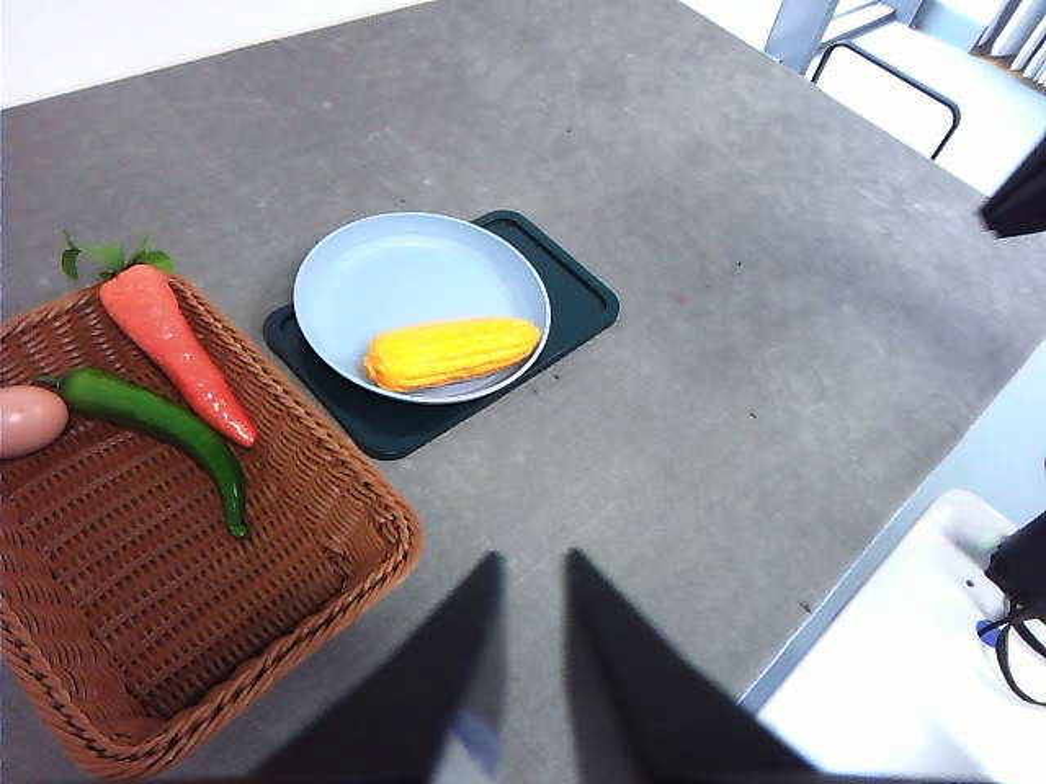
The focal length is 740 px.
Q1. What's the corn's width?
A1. It's about 4.8cm across.

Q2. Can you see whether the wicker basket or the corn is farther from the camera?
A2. The corn lies farther out.

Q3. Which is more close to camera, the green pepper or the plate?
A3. It's the green pepper.

